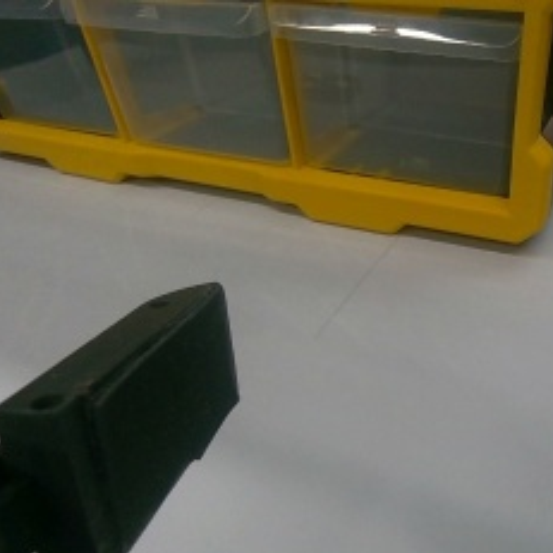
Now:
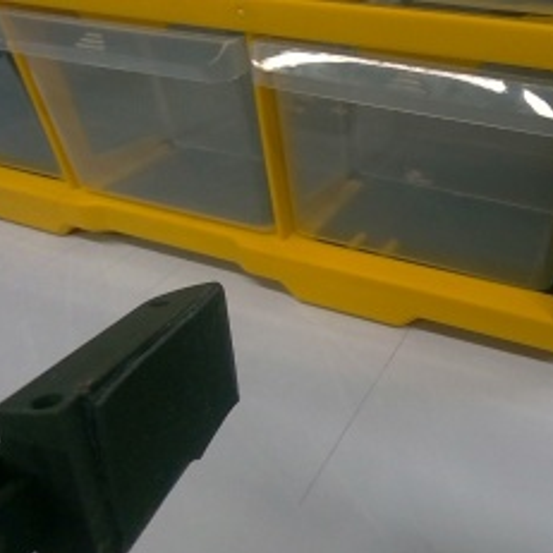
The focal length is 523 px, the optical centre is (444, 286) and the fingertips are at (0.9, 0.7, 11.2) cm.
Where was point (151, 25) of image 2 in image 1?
out of view
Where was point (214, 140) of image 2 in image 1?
[238, 105]
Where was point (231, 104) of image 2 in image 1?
[253, 74]
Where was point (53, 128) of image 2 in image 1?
[112, 91]
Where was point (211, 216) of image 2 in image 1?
[239, 156]
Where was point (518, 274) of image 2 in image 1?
[482, 183]
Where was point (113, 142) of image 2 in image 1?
[157, 106]
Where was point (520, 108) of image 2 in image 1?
[468, 41]
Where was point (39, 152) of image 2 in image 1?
[99, 117]
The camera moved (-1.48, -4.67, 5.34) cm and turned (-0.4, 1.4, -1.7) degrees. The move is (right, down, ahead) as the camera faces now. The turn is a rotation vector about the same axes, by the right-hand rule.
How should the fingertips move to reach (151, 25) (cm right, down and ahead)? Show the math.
Same point in image 1: out of view, so can't triangulate
Estimated depth ≈ 18.7 cm
Right of the camera ≈ -10.6 cm
Down from the camera ≈ -9.5 cm
From the fingertips = (right, down, depth) - fingertips = (-10.6, -9.5, 18.7) - (0.9, 0.7, 11.2) = (-11.5, -10.2, 7.5) cm
Would the fingertips close on that exact spot? no
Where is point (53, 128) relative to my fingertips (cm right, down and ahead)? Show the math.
Same point in image 1: (112, 91)
Lens distortion: small
Corrected for the turn = (112, 91) rotated by (0.4, -1.4, 1.7) degrees = (99, 74)
Shift in y = 74 - 128 = -54 px
Pixels from centre = 74 - 286 = -212 px
Depth = (focal length · move down - pixels from centre · move ahead) / shift = (523 · (-4.67) - (-212) · 5.34) / (-54) = (-2442.41 - (-1132.08)) / (-54) = -1310.33 / (-54) = 24.3 cm
Right of the camera ≈ -18.4 cm
Down from the camera ≈ -7.5 cm
From the fingertips = (right, down, depth) - fingertips = (-18.4, -7.5, 24.3) - (0.9, 0.7, 11.2) = (-19.3, -8.2, 13.1) cm
Would the fingertips close on that exact spot? no
